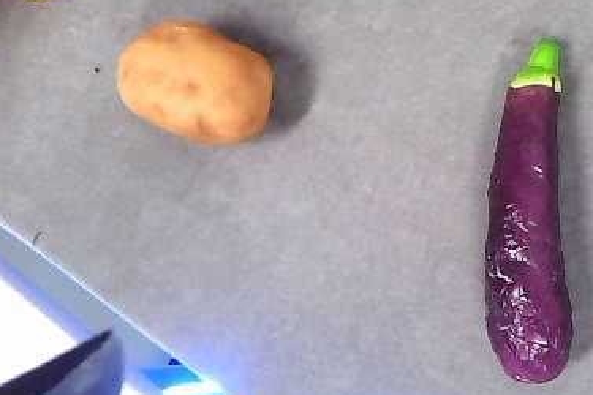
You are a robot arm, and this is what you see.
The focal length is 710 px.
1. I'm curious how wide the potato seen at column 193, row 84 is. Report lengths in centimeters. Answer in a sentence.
The potato seen at column 193, row 84 is roughly 5.9 centimeters across.
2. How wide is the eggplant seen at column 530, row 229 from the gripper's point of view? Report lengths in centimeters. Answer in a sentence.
Width-wise, the eggplant seen at column 530, row 229 comes in at 3.4 centimeters.
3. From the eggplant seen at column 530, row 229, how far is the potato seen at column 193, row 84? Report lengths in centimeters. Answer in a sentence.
The segment joining the eggplant seen at column 530, row 229 and the potato seen at column 193, row 84 has a length of 18.6 centimeters.
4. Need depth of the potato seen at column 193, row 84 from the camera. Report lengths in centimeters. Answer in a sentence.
The range from the camera to the potato seen at column 193, row 84 is 36.8 centimeters.
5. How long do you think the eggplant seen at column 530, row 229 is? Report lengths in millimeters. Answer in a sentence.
The longest visible dimension of the eggplant seen at column 530, row 229 is 154 millimeters.
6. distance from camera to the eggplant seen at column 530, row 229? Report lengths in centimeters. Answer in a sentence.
The range from the camera to the eggplant seen at column 530, row 229 is 34.2 centimeters.
